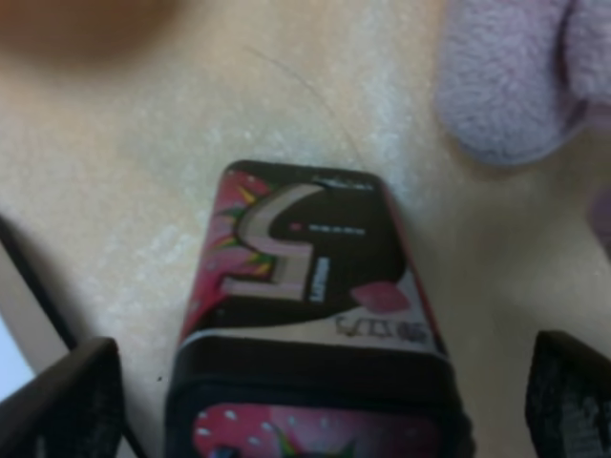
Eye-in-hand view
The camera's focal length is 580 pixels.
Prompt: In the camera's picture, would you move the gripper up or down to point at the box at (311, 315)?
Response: Up.

